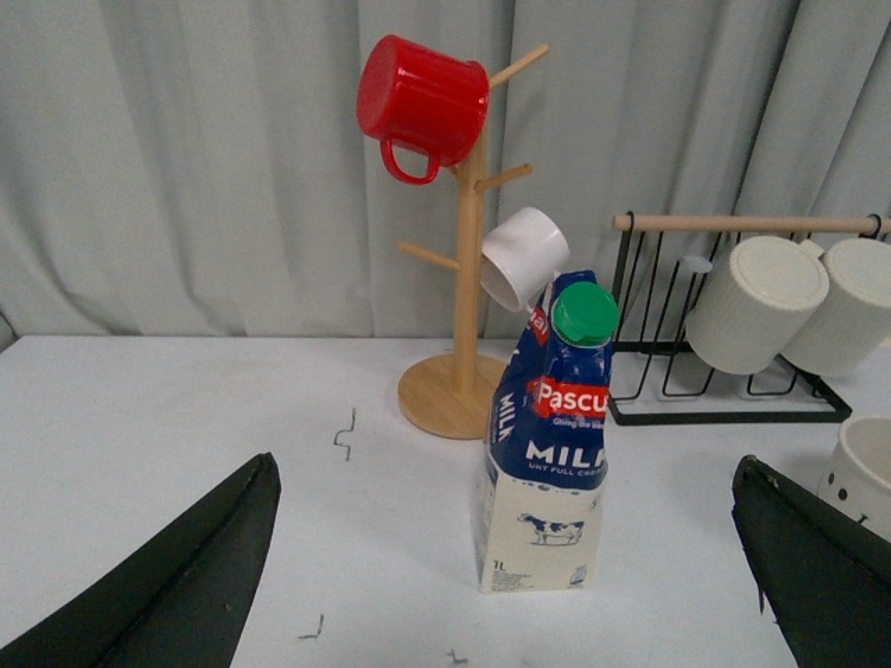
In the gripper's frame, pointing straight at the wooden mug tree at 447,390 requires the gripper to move down.
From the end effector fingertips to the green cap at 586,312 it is 7.0 inches.
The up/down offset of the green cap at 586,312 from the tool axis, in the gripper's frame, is 2.0 inches down.
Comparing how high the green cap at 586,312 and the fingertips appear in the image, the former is higher.
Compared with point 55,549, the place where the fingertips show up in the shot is higher.
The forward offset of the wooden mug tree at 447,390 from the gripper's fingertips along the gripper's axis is 14.1 inches.
